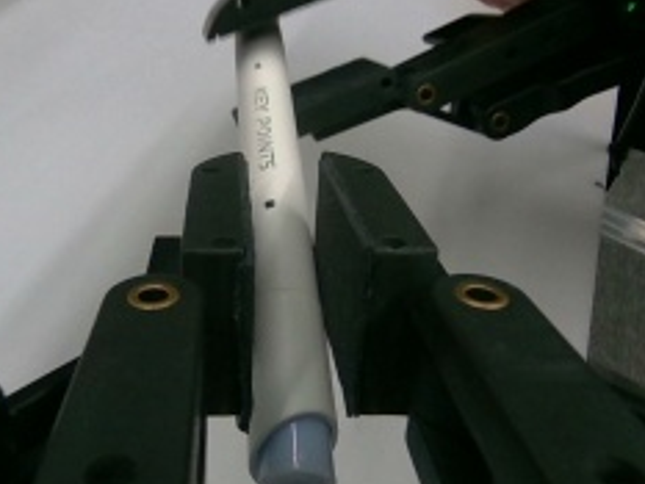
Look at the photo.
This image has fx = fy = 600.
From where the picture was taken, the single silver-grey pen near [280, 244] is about 0.10 m away.
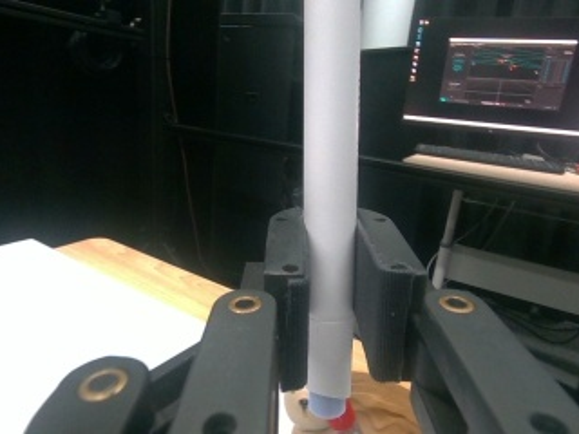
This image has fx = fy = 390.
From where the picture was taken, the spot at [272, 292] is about 0.07 m away.
